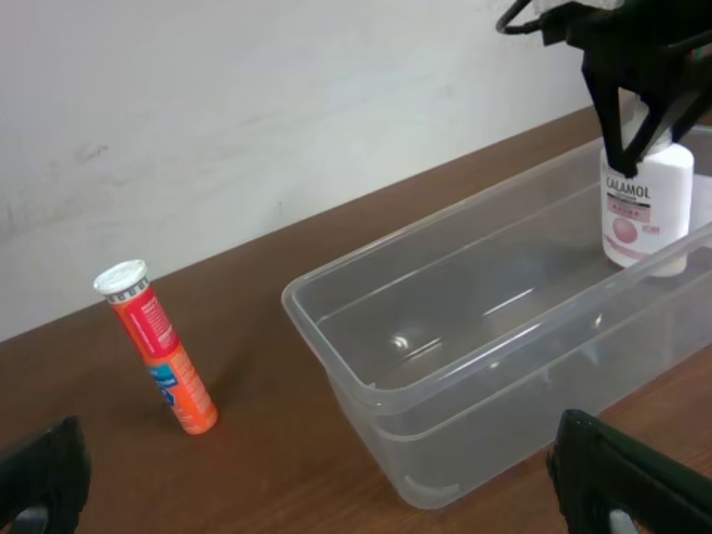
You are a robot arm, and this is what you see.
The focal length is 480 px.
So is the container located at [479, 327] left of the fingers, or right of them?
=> Right
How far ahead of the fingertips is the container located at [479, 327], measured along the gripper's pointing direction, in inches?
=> ~9in
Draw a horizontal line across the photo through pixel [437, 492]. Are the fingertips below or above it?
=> Above
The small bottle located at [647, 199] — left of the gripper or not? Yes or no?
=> No
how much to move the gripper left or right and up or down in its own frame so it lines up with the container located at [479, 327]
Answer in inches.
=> 5in to the right; 5in down
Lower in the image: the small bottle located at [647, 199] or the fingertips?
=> The fingertips
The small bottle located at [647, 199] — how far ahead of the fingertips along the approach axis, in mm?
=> ~252mm
